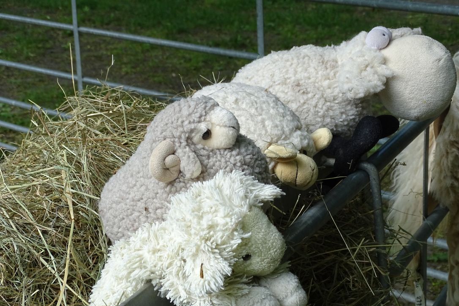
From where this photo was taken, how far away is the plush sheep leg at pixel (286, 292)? 126.0 centimetres
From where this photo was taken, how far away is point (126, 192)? 130.8 centimetres
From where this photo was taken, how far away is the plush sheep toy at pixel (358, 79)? 153.6 centimetres
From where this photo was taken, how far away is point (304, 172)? 140.4 centimetres
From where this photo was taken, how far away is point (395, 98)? 156.2 centimetres
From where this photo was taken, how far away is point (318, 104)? 155.5 centimetres
